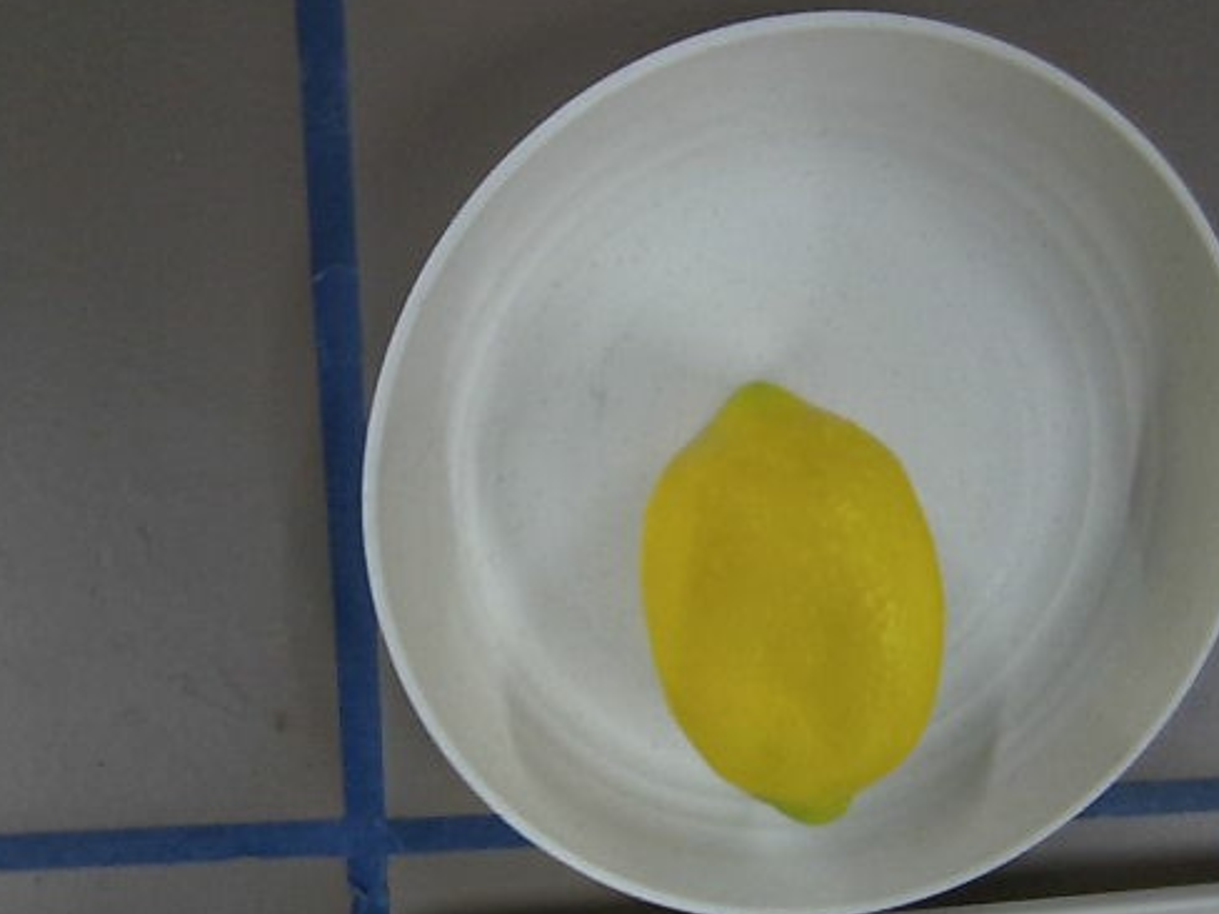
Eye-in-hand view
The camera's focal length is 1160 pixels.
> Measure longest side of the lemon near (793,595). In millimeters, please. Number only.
91
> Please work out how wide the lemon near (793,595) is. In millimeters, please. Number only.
63
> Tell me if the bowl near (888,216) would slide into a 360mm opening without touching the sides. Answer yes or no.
Yes.
